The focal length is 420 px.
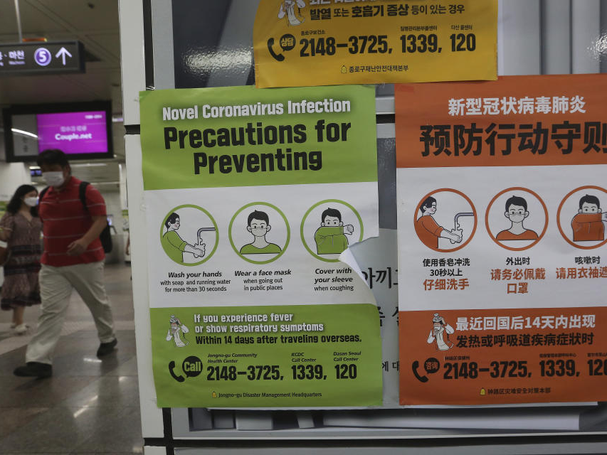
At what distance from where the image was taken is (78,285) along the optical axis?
152 inches

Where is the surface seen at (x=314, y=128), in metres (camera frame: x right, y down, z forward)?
(0.03, -0.28, 1.19)

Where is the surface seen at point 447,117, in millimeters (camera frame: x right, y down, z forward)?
(403, -308, 1173)

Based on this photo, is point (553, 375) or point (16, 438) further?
point (16, 438)

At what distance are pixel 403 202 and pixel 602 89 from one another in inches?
24.5

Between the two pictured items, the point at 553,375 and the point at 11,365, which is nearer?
the point at 553,375

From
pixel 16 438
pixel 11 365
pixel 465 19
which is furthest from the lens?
pixel 11 365

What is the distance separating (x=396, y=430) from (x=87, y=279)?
3.48 meters

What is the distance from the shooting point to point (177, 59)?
4.02 ft

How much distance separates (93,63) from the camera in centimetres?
645

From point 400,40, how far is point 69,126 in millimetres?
7605

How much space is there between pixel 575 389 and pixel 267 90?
1.22 m

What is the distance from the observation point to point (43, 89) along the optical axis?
7.09 metres

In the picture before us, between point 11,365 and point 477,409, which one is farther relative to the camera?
point 11,365

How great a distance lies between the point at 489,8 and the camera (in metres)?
1.16

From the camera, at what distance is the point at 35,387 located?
11.8ft

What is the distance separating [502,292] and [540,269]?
0.12 m

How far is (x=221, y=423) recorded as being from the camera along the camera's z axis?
1315 mm

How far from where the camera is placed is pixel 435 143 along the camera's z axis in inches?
46.3

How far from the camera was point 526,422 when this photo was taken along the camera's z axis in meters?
1.23

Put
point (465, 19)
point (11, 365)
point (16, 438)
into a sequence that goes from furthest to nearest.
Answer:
point (11, 365), point (16, 438), point (465, 19)

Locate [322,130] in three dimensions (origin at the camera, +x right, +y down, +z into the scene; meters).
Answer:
(0.05, -0.27, 1.19)

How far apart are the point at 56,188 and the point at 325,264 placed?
3314 millimetres
